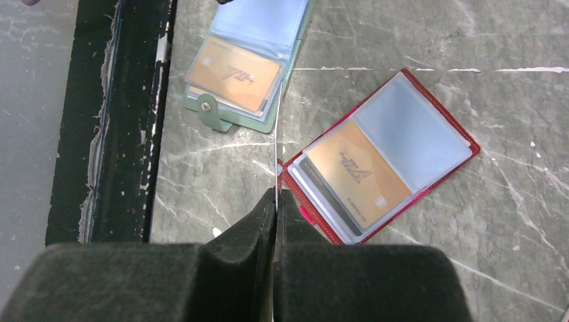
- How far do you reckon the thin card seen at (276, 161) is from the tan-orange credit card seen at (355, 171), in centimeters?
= 7.8
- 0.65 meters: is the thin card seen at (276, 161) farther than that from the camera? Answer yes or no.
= No.
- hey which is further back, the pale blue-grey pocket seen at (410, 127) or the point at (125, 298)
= pale blue-grey pocket seen at (410, 127)
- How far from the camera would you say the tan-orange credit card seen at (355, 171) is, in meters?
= 0.265
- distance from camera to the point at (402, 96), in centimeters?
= 26.5
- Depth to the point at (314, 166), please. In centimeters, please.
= 27.0
